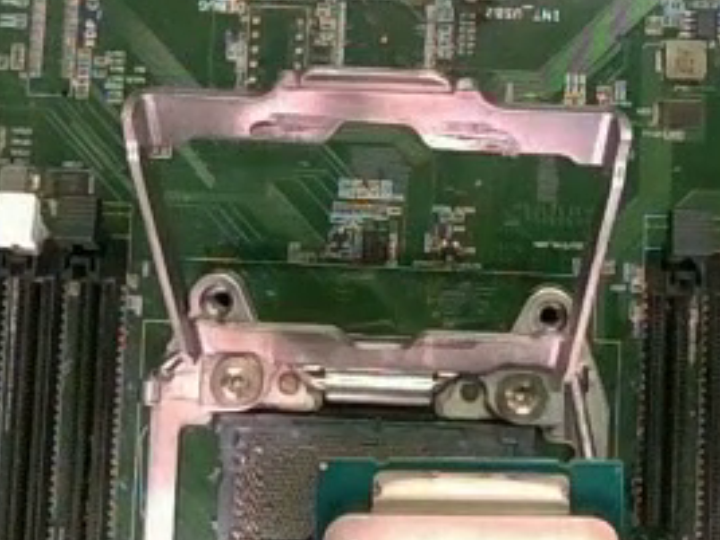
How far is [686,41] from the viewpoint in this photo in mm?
175

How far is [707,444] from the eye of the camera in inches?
6.91

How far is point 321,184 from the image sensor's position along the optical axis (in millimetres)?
181

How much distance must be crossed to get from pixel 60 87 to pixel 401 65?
59 millimetres

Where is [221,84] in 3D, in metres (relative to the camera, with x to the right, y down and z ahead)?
(-0.023, -0.032, 0.180)

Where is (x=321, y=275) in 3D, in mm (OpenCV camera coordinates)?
(-6, 1, 181)

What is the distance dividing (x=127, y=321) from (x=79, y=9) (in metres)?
0.054

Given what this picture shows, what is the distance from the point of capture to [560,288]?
0.179m

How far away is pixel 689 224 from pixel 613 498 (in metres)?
0.042

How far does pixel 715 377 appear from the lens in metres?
0.175

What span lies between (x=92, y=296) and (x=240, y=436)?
0.033 m

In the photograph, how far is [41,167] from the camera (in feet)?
0.600

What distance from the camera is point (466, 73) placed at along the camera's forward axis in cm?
17.8

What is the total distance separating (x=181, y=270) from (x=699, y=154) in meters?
0.090

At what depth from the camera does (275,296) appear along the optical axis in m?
0.182

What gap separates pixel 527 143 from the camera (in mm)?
178

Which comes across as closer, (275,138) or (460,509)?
(460,509)

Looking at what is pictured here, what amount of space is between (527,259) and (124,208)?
6.9 cm

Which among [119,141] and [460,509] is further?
[119,141]

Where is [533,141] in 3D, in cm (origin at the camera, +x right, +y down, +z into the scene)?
(2.9, -2.2, 17.8)
